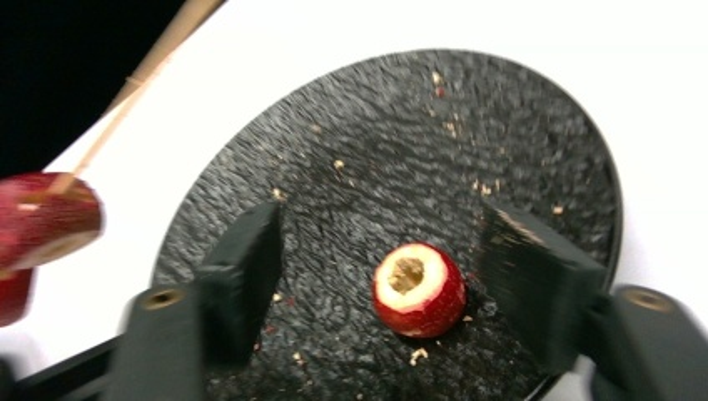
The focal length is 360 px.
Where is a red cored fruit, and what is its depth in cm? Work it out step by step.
Pixel: (419, 284)
Edges: (419, 243), (419, 336)
Span in the image = 336 − 243 = 93 px
True span ≈ 3.0 cm
Distance from the camera = focal length × true span ÷ span in the image = 360 × 3.0 ÷ 93 = 11.6 cm
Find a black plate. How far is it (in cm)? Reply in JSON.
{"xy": [381, 151], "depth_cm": 18.7}
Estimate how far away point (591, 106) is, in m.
0.166
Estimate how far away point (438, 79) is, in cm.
18.9
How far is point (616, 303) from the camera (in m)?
0.062
